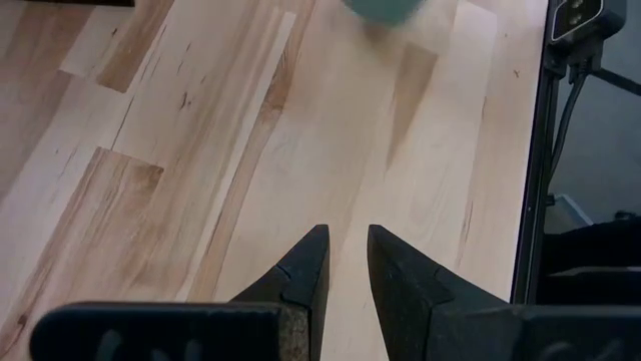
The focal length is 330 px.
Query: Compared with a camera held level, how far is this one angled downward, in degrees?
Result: 73
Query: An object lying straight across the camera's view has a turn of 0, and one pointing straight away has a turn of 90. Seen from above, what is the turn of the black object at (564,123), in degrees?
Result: 82
